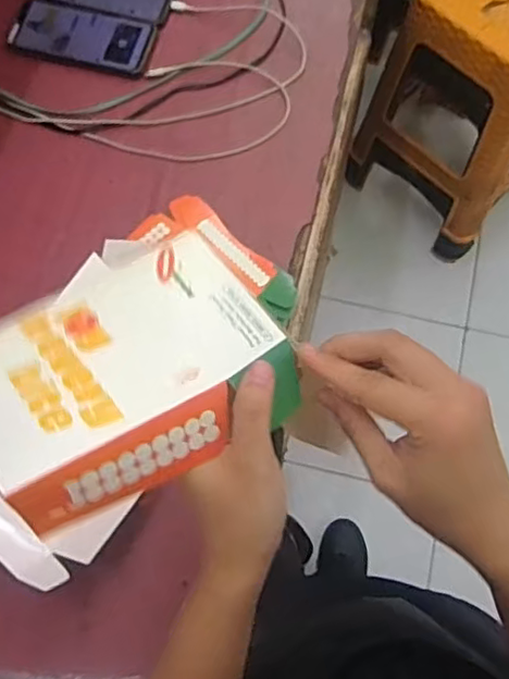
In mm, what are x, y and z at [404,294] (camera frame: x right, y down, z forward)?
(404, -122, 1765)

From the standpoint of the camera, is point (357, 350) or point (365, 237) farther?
point (365, 237)

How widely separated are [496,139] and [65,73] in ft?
2.707

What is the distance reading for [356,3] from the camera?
843 mm

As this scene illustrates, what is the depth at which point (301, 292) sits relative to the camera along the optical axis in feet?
2.306

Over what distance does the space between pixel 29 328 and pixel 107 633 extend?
1.267 ft

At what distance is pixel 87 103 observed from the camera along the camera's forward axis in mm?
795

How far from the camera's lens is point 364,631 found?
0.489 m

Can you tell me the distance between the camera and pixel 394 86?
1.367m

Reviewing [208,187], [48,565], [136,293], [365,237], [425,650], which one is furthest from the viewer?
[365,237]

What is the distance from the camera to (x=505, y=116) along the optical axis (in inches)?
47.17

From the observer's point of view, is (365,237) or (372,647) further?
(365,237)

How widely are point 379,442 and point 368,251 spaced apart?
149.3 centimetres

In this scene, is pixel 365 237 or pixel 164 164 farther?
pixel 365 237

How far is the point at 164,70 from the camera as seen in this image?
0.808 m

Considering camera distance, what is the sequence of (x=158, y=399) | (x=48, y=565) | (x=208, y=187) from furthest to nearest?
(x=208, y=187) → (x=48, y=565) → (x=158, y=399)

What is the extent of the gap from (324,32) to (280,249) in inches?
12.08

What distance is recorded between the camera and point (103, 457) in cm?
28.1

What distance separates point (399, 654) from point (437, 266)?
1.348 metres

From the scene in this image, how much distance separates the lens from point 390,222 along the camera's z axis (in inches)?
67.93

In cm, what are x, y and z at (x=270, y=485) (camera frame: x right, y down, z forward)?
(0.8, 6.9, 31.0)

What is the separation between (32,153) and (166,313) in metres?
0.519

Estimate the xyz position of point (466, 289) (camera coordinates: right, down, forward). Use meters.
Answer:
(0.543, -0.127, 1.673)
